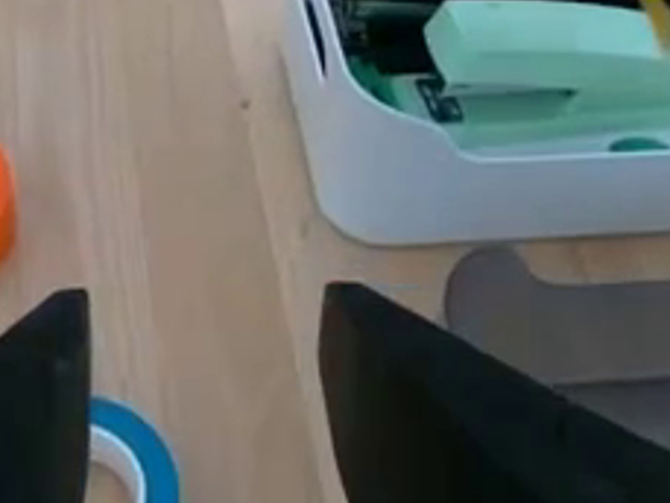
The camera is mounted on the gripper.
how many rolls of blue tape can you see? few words just one
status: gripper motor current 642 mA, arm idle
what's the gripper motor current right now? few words 642 mA
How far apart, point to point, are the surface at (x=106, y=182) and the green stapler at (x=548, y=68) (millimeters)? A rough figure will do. 169
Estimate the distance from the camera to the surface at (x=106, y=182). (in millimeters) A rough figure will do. 358
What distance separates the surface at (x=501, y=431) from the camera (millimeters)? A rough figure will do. 76
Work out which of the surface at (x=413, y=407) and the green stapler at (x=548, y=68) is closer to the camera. surface at (x=413, y=407)
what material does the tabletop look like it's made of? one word wood
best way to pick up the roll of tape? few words pinch it by the rim
